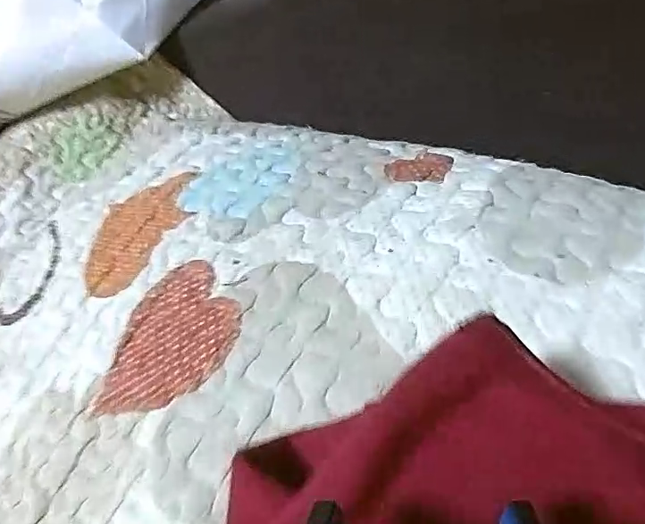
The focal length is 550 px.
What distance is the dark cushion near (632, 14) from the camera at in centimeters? about 22.2 centimetres
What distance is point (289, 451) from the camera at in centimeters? about 19.0 centimetres
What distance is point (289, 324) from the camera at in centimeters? about 25.7 centimetres
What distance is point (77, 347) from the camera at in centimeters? about 31.0 centimetres
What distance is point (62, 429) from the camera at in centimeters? about 27.0 centimetres
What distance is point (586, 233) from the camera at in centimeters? about 23.2 centimetres
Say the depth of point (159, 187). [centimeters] about 40.2 centimetres
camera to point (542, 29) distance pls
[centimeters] about 26.2 centimetres
